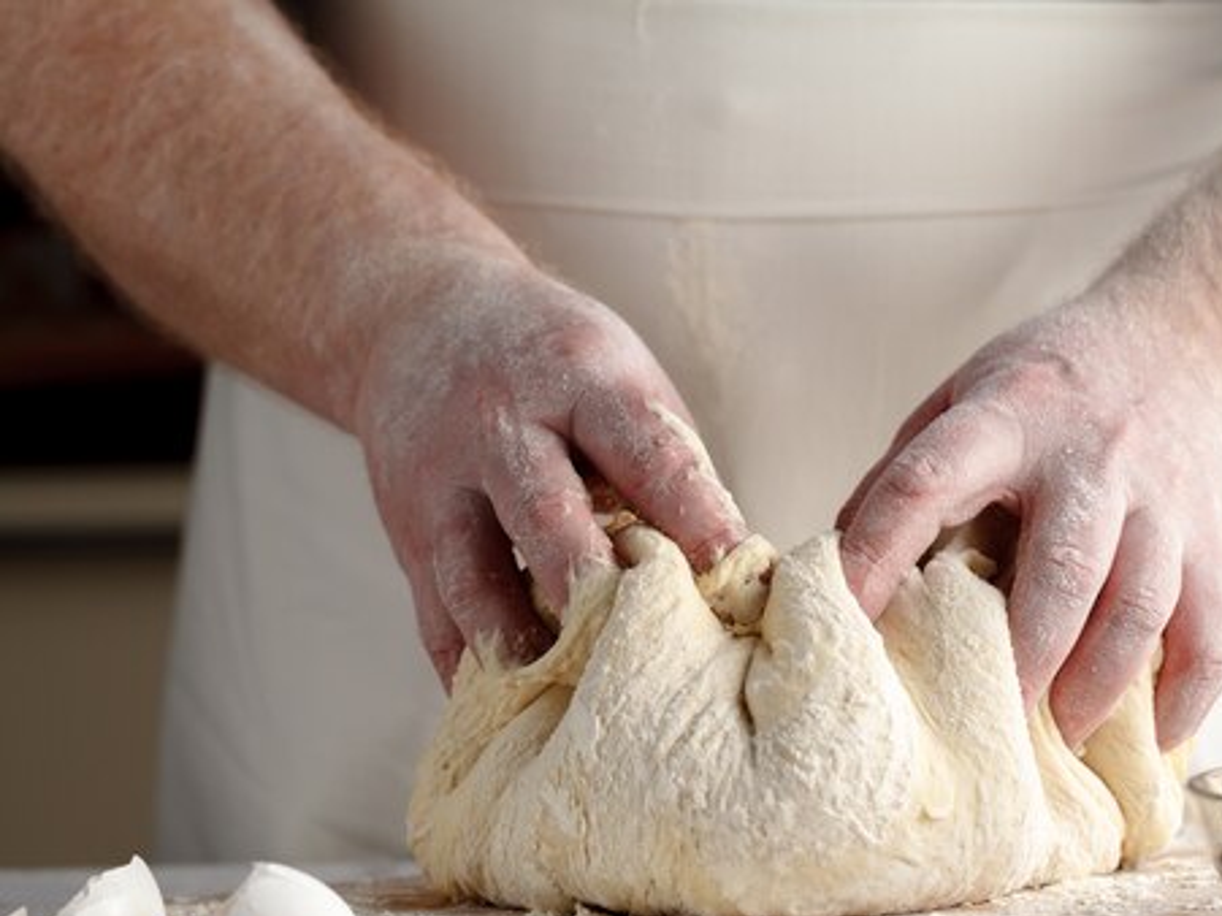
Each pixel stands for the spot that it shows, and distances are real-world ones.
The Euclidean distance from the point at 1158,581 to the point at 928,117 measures 11.2 inches.
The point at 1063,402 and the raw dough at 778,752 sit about 5.5 inches from each other.
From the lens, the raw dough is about 44.3 inches away.
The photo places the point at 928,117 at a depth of 55.6 inches.
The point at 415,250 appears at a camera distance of 49.8 inches.
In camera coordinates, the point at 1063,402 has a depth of 46.5 inches.
